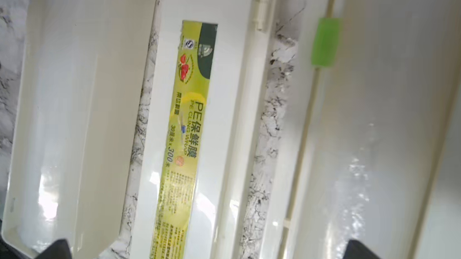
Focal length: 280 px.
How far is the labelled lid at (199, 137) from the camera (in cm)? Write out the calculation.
Actual size: about 8.8 cm
Edges: (147, 129), (253, 146)
Size in the image = sqrt((253 - 147)^2 + (146 - 129)^2) = 107 px
Distance from the camera = focal length * actual size / size in the image = 280 * 8.8 / 107 = 23.0 cm
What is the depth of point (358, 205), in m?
0.140
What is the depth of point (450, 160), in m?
0.125
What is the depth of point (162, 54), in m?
0.227
